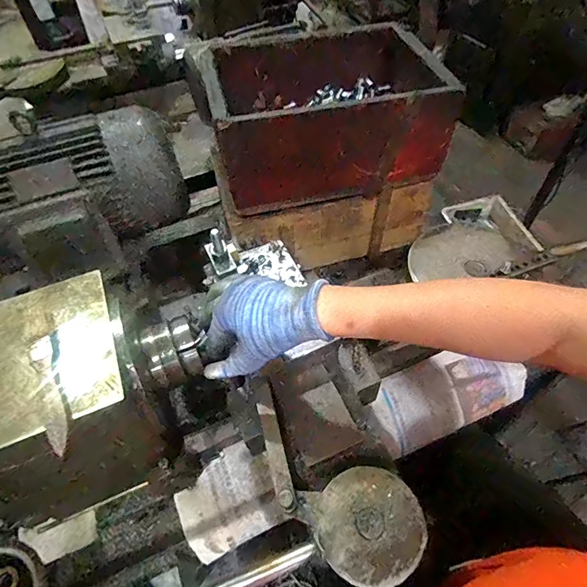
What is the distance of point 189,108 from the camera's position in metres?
1.142

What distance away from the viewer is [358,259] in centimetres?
78.7

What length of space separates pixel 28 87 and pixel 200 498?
1122mm

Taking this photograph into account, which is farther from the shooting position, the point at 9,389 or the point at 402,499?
the point at 402,499

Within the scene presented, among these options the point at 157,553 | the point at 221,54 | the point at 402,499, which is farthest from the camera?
the point at 221,54

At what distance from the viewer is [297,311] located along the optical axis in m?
0.367

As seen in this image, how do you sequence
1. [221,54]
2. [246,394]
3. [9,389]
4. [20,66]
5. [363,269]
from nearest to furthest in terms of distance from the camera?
[9,389] → [246,394] → [221,54] → [363,269] → [20,66]

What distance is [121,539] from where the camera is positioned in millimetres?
544

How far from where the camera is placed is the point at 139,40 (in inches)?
39.62

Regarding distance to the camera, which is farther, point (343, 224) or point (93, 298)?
point (343, 224)

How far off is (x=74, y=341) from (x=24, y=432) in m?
0.083

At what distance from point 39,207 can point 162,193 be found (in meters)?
0.171

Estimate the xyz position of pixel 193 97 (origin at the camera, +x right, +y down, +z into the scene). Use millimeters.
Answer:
(-275, -541, 1130)

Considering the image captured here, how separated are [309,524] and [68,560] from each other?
0.344 metres

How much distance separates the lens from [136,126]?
1.989 ft

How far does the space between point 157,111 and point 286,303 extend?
992mm

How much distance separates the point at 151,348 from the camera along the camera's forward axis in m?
0.415

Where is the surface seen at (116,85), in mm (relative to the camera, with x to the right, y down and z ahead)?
(-466, -546, 1077)

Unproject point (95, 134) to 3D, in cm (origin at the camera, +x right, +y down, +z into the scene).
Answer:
(-28.8, -23.2, 59.6)

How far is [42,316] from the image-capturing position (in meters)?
0.384

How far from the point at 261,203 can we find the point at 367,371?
1.008 ft

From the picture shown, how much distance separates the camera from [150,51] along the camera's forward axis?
3.421 ft
